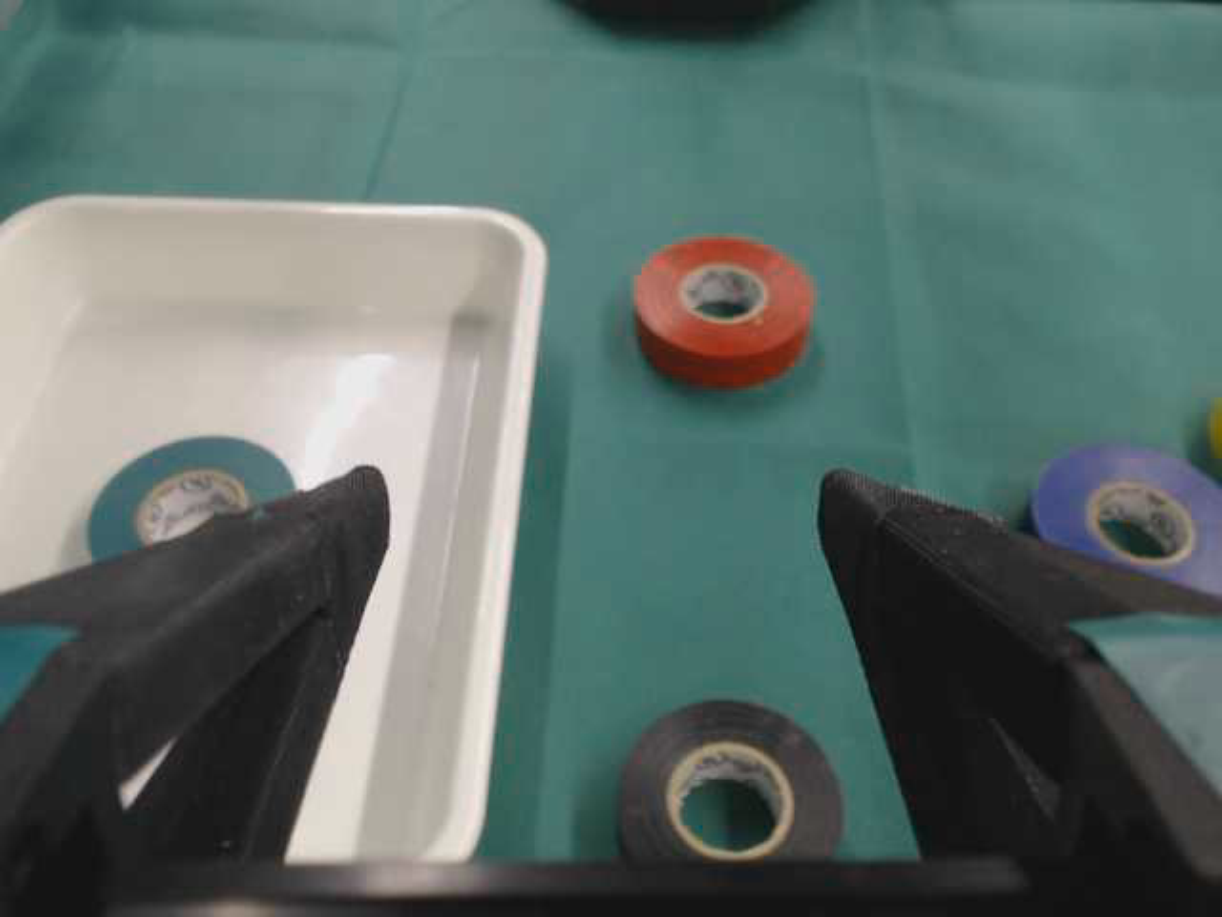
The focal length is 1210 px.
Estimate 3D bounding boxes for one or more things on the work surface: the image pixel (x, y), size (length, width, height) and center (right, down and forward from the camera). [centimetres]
- red tape roll: [726, 312], [7.2, 7.1, 1.9], [4.7, -6.0, 51.2] cm

